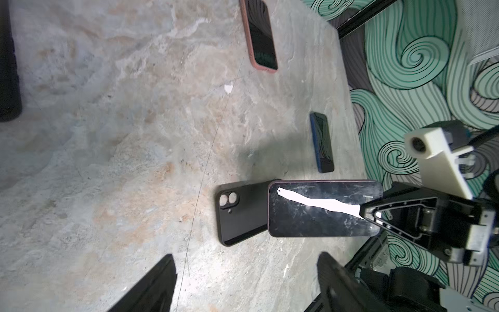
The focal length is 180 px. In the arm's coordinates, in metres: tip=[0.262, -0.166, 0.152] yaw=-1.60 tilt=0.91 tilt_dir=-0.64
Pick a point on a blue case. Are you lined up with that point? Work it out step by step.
Blue case: pixel (322, 146)
Where the gripper would land, going straight down: (170, 231)
Gap right in the picture ≈ 0.358 m
Gap up in the picture ≈ 0.166 m
Picture right, in the arm's axes = (cos(yaw), sin(yaw)) = (cos(-1.60), sin(-1.60)) = (-0.029, -1.000)
Picture up, in the arm's axes = (-sin(yaw), cos(yaw)) = (1.000, -0.029)
Move = gap right * picture right + gap up * picture up = 0.358 * (-0.029, -1.000) + 0.166 * (1.000, -0.029) = (0.156, -0.363) m
Target = tip + move = (0.262, -0.166) + (0.156, -0.363) = (0.418, -0.529) m
Length of the move = sqrt(0.156^2 + (-0.363)^2) = 0.395 m
Lined up (within 0.02 m)? 0.395 >= 0.02, so no
